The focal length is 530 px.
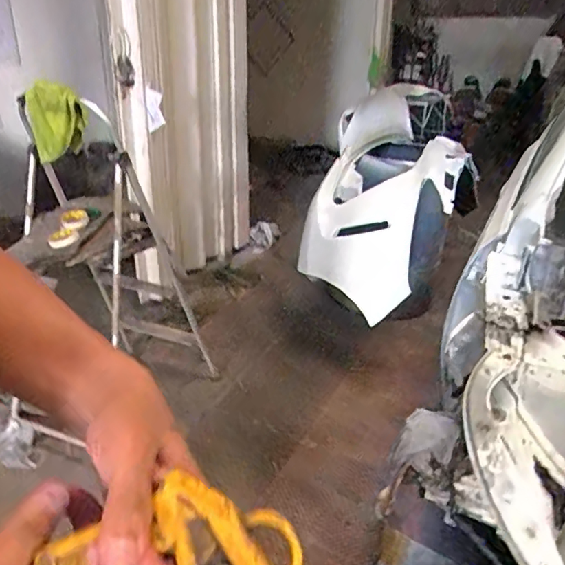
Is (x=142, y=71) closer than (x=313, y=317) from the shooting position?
Yes

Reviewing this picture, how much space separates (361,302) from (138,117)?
50.50 inches

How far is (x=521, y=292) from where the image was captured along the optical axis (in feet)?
3.559

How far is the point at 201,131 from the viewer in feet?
9.222

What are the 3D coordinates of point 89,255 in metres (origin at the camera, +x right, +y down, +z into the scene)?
(-0.597, -0.084, 1.637)

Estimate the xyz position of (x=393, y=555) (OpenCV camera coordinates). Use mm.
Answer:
(213, 522, 1012)

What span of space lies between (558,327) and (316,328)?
1.795 metres

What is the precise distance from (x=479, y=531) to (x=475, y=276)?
2.181 ft

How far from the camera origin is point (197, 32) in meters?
2.546

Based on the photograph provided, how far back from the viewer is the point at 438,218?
2.225m

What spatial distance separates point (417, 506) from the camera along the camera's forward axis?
1.052 meters

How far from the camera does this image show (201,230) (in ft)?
9.589

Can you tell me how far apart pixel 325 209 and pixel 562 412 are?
1.367 metres

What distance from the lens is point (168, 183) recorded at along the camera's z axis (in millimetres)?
2736

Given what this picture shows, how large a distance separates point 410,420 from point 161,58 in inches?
72.16

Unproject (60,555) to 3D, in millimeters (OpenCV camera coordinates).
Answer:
(-118, 145, 281)

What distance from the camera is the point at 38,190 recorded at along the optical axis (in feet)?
5.692

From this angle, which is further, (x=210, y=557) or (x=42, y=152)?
(x=42, y=152)

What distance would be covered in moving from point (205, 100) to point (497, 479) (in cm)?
247.0

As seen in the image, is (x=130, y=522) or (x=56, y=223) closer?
(x=130, y=522)

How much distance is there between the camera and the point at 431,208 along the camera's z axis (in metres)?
2.261

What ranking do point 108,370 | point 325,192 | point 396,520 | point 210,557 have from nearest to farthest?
point 210,557
point 108,370
point 396,520
point 325,192

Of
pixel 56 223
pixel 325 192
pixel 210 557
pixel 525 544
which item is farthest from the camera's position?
pixel 325 192
